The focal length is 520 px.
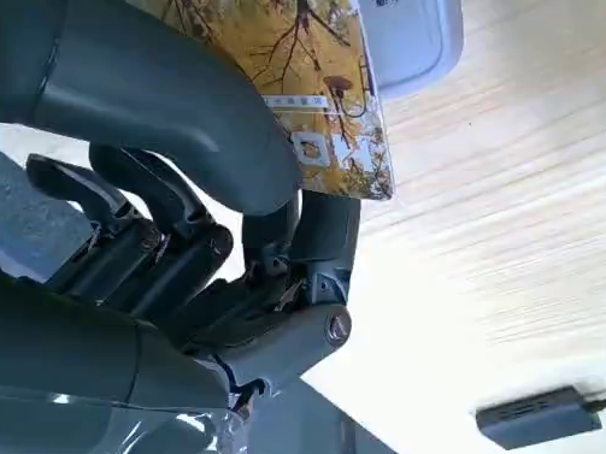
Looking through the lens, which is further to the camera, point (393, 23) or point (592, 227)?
point (592, 227)

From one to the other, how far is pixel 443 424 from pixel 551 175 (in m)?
0.25

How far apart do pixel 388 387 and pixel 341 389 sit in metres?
0.03

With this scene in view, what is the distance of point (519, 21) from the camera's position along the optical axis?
0.15m

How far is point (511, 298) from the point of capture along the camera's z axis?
0.848ft

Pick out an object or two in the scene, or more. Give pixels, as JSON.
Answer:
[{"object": "card", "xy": [272, 29]}]

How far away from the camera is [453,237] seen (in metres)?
0.22

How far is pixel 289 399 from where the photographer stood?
1.49 metres

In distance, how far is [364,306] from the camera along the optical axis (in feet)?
0.87

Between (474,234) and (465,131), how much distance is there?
5.8 cm

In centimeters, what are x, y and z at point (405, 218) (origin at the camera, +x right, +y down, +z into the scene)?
(4.1, -0.4, 21.1)

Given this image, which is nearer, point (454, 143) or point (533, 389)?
point (454, 143)

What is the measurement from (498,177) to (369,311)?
10.3cm

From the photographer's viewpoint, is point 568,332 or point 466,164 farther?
point 568,332

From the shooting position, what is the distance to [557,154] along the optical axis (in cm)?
18.5

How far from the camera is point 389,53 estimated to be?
0.12 metres

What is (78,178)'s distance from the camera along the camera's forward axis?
0.15 m

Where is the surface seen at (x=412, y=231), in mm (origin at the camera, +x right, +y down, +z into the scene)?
(46, 2, 218)
